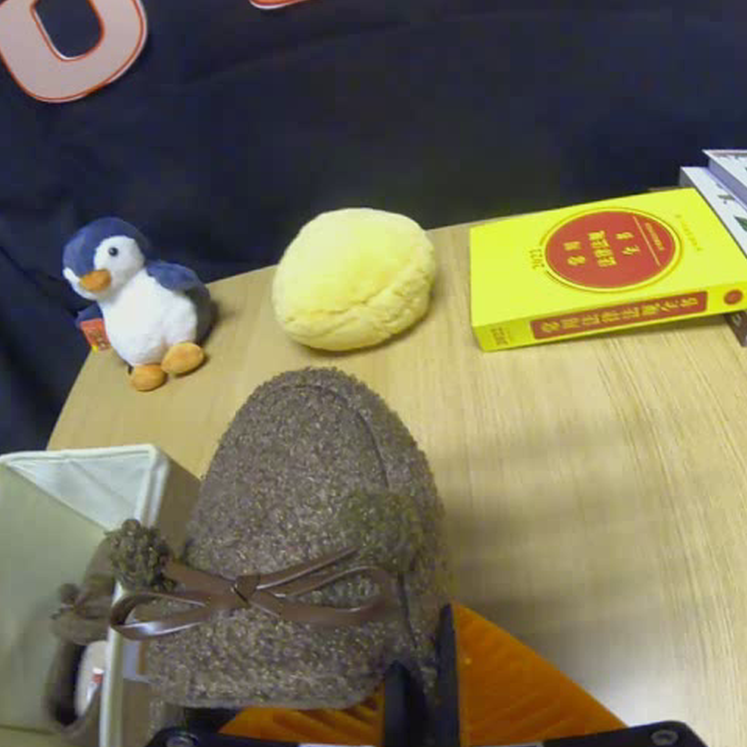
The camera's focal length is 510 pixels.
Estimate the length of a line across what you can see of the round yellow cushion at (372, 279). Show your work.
Physical size ≈ 15.1 cm
Endpoints: (273, 279), (432, 279)
Apparent size = 432 - 273 = 159 px
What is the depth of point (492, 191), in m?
0.62
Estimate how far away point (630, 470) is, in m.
0.36
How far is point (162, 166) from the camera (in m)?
0.60
